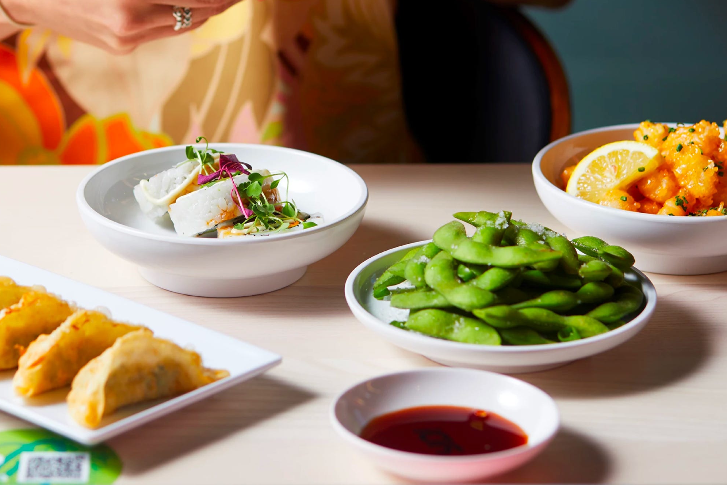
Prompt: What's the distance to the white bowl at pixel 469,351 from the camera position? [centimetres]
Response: 66.1 centimetres

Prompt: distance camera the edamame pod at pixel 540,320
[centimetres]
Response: 67.3 centimetres

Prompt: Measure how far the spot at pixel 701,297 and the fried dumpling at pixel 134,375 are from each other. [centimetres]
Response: 36.3 centimetres

